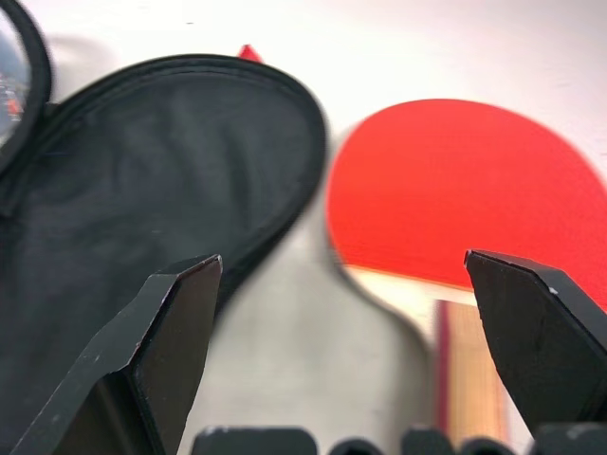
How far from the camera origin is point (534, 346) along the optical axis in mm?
74

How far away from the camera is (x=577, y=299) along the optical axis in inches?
2.71

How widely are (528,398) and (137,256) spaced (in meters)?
0.17

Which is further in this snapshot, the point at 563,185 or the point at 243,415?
the point at 563,185

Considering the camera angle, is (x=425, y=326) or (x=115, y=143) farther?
(x=115, y=143)

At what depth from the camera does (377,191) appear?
20.8 centimetres

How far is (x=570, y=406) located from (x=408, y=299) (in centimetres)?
10.8

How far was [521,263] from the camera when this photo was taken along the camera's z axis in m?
0.08

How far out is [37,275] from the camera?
180mm

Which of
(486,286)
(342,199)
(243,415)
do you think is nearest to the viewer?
(486,286)

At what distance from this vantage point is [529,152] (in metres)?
0.23

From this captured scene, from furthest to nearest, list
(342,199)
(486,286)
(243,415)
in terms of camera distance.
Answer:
(342,199)
(243,415)
(486,286)

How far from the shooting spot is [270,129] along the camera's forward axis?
0.798 ft

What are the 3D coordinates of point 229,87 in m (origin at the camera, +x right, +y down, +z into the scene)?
(-0.050, -0.099, 0.264)

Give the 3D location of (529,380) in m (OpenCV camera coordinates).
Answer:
(0.046, 0.031, 0.075)

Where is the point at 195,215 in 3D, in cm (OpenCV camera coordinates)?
(-5.6, -0.7, 20.4)

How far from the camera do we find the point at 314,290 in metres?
0.18

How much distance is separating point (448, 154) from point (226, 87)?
0.16 m

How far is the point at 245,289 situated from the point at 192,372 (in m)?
0.10

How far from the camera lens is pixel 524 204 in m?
0.20

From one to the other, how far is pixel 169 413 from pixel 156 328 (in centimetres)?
1.6

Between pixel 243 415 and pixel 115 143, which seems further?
pixel 115 143

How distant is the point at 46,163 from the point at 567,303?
25.8 centimetres
